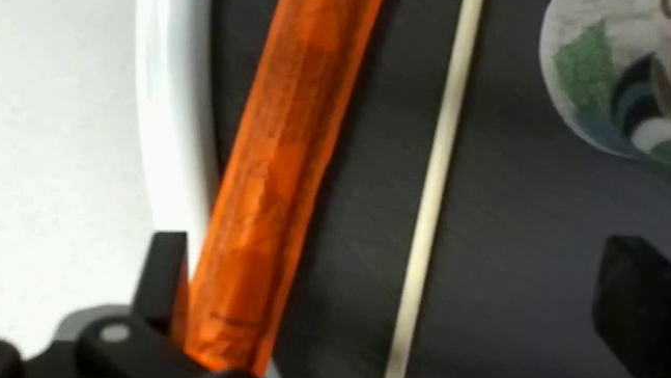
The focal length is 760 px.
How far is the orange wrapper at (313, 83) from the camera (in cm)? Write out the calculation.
Physical size: about 2.6 cm
Edge pixels: (257, 65), (353, 96)
Size in the image = sqrt((353 - 257)^2 + (96 - 65)^2) = 101 px
Depth = focal length * physical size / size in the image = 760 * 2.6 / 101 = 19.6 cm
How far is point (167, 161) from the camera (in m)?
0.19
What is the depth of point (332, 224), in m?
0.20
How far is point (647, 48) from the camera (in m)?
0.16
